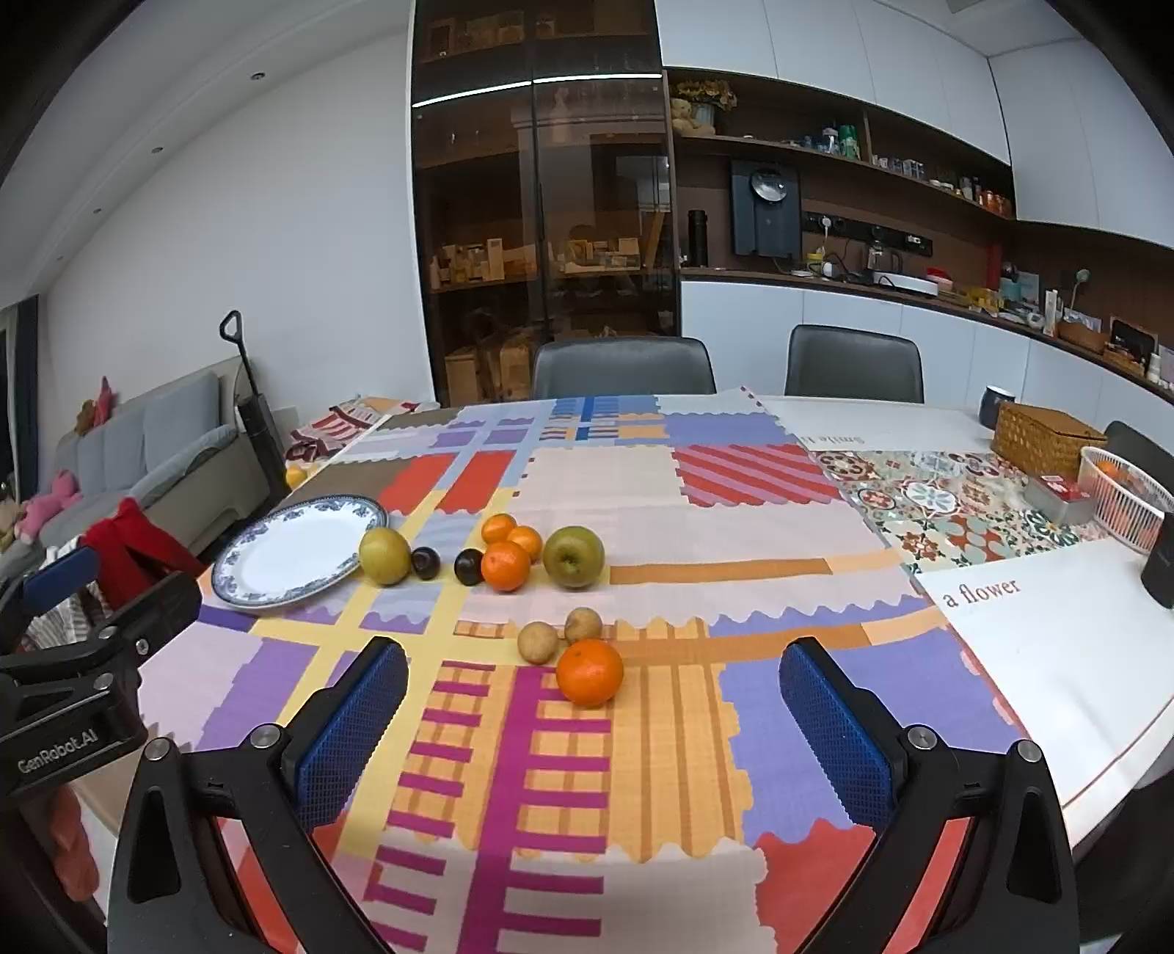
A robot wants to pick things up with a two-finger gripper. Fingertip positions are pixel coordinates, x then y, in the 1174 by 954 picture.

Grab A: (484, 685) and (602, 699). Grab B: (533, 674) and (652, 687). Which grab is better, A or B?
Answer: B

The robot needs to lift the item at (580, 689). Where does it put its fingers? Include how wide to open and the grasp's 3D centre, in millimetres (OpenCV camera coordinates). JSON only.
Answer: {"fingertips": [[542, 688], [639, 680]], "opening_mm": 60, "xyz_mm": [-2, 109, 262]}

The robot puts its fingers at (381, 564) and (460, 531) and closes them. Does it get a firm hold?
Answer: No

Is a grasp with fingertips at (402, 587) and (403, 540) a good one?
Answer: Yes

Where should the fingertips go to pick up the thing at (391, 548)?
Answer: [[355, 582], [435, 545]]

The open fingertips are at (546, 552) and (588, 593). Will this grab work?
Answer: Yes

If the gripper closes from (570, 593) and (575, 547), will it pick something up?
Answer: Yes

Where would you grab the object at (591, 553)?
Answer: [[534, 565], [613, 558]]

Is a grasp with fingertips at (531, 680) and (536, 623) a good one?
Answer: Yes

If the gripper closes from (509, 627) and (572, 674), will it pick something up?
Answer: No

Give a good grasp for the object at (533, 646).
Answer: [[503, 656], [572, 644]]

